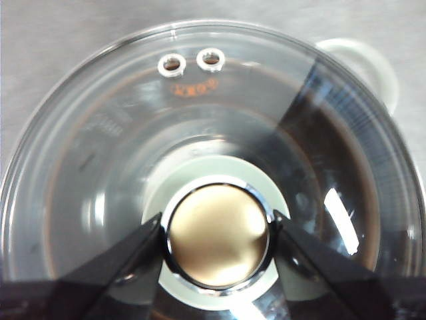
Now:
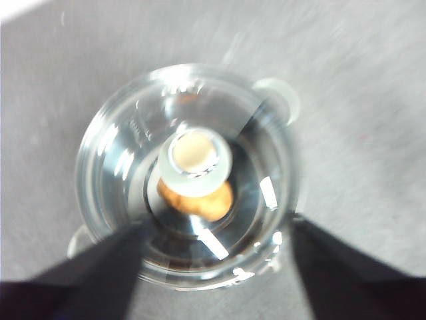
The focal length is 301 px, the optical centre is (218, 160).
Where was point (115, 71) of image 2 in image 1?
[85, 20]
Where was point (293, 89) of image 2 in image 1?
[356, 41]
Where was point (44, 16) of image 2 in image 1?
out of view
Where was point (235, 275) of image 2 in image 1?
out of view
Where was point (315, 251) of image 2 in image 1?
on the gripper
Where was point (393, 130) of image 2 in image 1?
out of view
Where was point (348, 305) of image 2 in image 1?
on the gripper
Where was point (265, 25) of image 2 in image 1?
out of view
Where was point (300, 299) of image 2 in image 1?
out of view
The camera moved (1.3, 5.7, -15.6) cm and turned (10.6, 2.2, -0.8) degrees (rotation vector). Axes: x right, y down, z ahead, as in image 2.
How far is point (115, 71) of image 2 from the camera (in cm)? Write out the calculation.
Match in image 1: (85, 20)
Lens distortion: small
Without the rotation = (85, 20) rotated by (-10.6, -2.2, 0.8) degrees = (82, 80)
Shift in x = 82 − 115 = -33 px
Pixels from centre = 82 − 218 = -136 px
Depth = (focal length × move right − pixels from centre × move ahead) ÷ shift = (301 × 1.3 − (-136) × (-15.6)) ÷ (-33) = (391.3 − 2121.6) ÷ (-33) = -1730.3 ÷ (-33) = 52.4 cm
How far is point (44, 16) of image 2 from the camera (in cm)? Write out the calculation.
Match in image 1: out of view, so can't triangulate
Depth ≈ 53.7 cm
